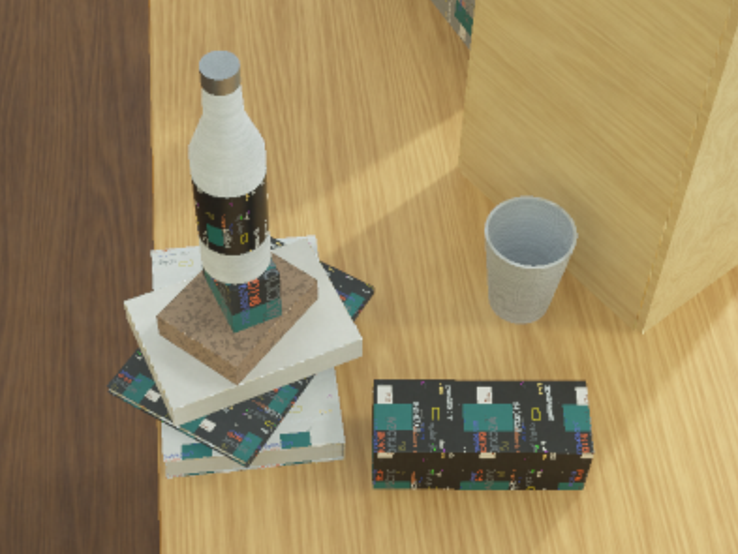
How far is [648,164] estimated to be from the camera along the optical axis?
1243mm

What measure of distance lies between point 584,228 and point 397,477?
306 millimetres

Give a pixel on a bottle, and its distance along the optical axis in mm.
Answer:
[230,177], 1110 mm

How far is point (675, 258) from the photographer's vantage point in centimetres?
131.9

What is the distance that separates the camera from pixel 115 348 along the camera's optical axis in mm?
2317

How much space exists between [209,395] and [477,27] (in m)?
0.423

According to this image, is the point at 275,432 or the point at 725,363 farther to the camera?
the point at 725,363

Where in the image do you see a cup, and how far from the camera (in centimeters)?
[532, 245], 140.3 centimeters

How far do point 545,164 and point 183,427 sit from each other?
0.422 metres

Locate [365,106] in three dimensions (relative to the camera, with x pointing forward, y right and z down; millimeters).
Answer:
(1571, -4, -186)

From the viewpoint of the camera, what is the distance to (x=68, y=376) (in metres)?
2.283

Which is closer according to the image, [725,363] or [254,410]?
[254,410]

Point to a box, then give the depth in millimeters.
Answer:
[479, 434], 1251 millimeters

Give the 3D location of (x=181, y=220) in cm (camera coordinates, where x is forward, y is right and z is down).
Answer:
(147.2, -19.2, -5.7)

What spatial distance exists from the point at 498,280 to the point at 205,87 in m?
0.409

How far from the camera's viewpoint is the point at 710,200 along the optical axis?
1279 mm

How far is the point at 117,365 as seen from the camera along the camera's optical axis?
229.8 cm

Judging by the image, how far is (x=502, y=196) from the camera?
1.473 metres

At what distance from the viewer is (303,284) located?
130.1 centimetres
